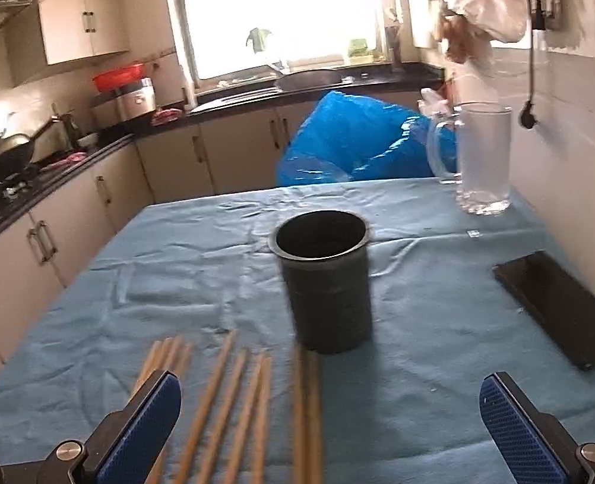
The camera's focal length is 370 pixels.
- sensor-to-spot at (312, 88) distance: 150.1 cm
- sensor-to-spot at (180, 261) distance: 49.8 cm
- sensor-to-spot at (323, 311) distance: 28.2 cm
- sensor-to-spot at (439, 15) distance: 83.8 cm
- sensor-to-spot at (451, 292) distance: 34.3 cm
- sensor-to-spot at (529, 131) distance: 63.3 cm
